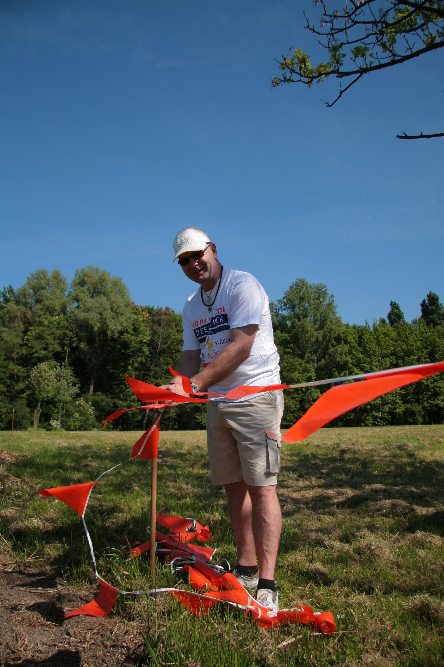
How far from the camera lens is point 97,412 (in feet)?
123

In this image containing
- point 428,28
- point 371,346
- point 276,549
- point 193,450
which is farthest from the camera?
point 371,346

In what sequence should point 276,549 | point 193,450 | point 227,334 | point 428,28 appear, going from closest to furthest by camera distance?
point 276,549
point 227,334
point 428,28
point 193,450

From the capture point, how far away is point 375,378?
2018 mm

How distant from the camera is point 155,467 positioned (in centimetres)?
241

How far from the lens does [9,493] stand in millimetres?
4242

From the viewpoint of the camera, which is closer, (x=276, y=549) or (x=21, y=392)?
(x=276, y=549)

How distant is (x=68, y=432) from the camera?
1596cm

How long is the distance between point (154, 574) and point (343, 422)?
44.2 m

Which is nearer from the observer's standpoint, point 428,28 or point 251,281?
point 251,281

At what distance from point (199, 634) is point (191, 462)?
5.73m

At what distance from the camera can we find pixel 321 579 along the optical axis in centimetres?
248

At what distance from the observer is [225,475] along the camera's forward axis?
2.67 m

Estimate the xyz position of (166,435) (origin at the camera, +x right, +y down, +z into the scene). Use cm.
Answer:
(-210, 384, 1562)

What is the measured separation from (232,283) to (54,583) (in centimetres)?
214

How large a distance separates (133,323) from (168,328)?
11.6 feet

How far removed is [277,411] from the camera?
263 cm

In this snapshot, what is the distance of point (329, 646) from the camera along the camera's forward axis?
178cm

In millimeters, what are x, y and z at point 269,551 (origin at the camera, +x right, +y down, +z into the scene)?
(268, 1221, 2316)

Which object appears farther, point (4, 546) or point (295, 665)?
point (4, 546)

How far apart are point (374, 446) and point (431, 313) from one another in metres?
59.3

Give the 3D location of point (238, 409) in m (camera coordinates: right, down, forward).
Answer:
(0.10, 0.47, 2.56)

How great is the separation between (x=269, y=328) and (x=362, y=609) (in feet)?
5.33
